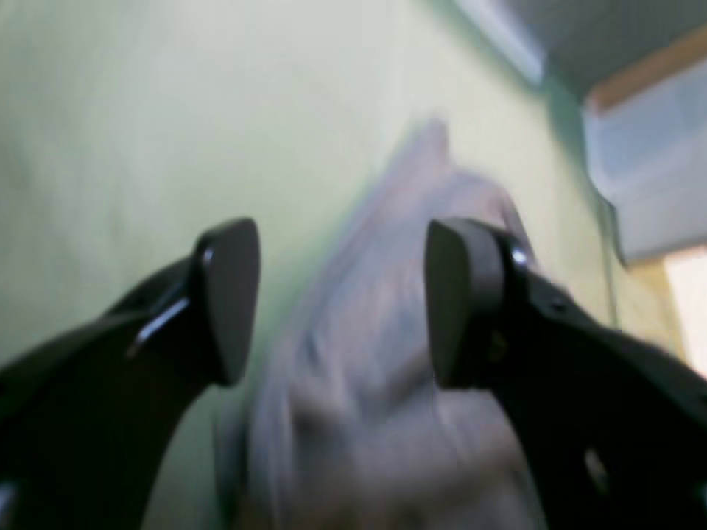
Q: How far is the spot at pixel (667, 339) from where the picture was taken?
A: 524 millimeters.
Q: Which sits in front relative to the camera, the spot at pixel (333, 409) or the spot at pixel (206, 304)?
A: The spot at pixel (206, 304).
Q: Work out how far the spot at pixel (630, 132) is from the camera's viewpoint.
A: 587 millimeters.
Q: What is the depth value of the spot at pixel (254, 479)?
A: 189 millimeters.
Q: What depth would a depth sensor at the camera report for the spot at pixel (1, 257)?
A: 159 millimeters.
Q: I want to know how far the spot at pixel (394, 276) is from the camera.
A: 277 millimeters.
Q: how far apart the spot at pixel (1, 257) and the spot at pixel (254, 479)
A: 146 millimeters.
